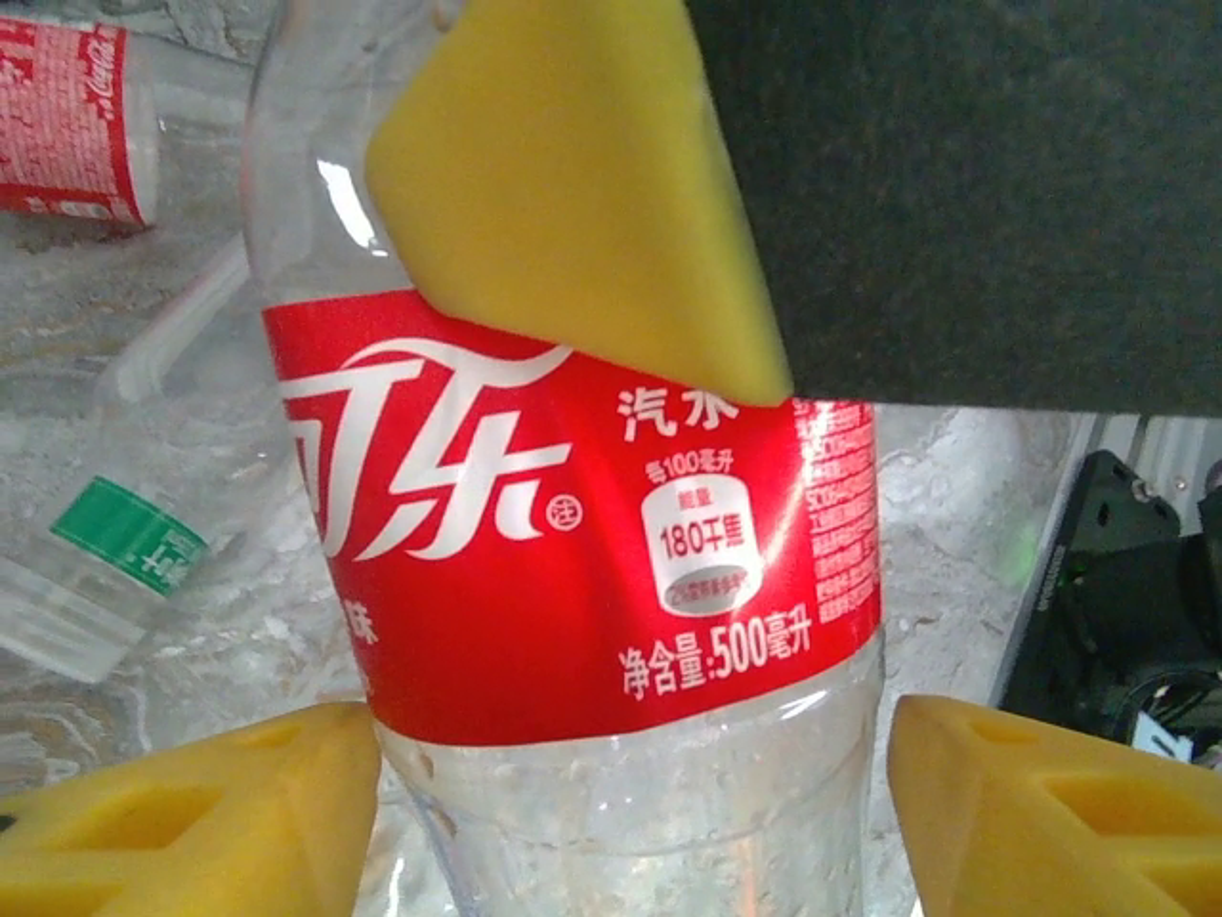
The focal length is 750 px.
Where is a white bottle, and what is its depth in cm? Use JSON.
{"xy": [188, 457], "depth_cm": 25.9}
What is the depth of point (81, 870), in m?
0.058
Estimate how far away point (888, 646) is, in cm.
34.2
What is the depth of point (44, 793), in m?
0.068
